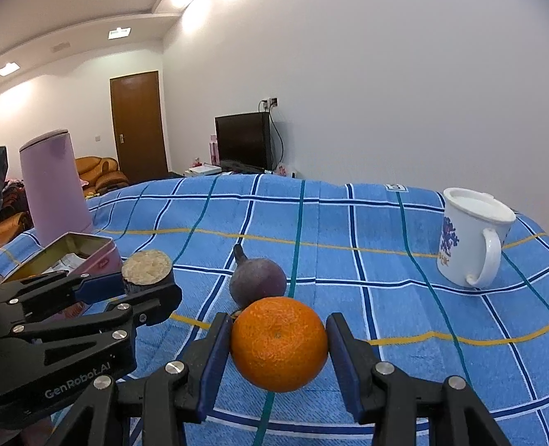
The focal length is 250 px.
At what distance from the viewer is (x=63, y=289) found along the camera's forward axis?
12.2 centimetres

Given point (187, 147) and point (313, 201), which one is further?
point (187, 147)

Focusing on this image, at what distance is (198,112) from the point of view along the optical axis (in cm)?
283.7

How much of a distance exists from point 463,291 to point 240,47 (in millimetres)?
2413

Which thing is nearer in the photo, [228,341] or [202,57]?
[228,341]

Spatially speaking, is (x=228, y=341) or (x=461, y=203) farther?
(x=461, y=203)

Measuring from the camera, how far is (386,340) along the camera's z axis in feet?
0.57

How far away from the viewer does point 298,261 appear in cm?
29.6

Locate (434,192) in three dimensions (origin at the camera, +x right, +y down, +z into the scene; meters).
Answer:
(0.264, -0.058, 0.358)

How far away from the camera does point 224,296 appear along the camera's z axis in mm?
242

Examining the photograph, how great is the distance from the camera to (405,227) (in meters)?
0.33

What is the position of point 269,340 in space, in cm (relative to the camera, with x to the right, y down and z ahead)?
(-0.2, 4.8, 9.7)

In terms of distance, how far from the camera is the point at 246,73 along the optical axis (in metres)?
1.92

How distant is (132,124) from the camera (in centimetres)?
364.5

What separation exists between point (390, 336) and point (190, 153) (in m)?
3.60

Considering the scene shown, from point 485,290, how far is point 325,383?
0.23 m

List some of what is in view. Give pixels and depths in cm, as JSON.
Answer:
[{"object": "round orange mandarin", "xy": [280, 345], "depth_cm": 9.5}]

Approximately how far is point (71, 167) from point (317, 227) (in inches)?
18.97
